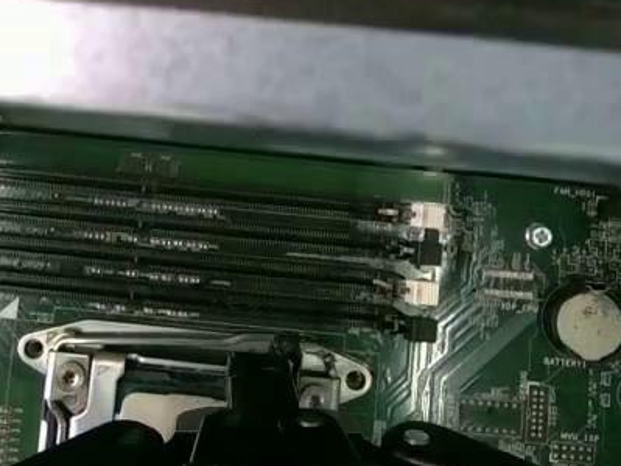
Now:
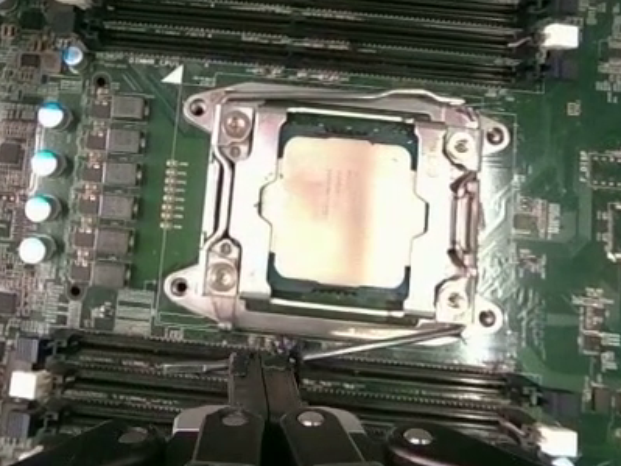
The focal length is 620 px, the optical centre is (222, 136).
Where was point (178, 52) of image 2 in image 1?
[13, 284]
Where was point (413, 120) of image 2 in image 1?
hidden
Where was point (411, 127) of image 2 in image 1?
hidden
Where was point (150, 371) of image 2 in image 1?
out of view
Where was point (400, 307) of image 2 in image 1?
out of view
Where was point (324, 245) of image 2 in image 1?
out of view
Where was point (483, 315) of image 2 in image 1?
out of view
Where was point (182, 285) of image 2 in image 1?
out of view
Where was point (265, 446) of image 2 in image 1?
on the gripper
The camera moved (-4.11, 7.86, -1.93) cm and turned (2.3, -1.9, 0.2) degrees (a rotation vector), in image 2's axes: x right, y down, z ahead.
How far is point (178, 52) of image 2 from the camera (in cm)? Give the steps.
Same point in image 1: (13, 284)
Lens distortion: small
With the camera's turn undone = (13, 284) rotated by (-2.3, 1.9, -0.2) degrees = (34, 310)
Shift in y = 310 - 52 = 258 px
Pixels from centre = 310 - 136 = 174 px
Depth = (focal length * move down - pixels from centre * move ahead) / shift = (620 * 7.86 - 174 * (-1.93)) / 258 = (4873.2 - (-335.82)) / 258 = 5209.02 / 258 = 20.2 cm
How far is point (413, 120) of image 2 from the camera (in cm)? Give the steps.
Same point in image 1: hidden, so can't triangulate
Depth ≈ 19.2 cm
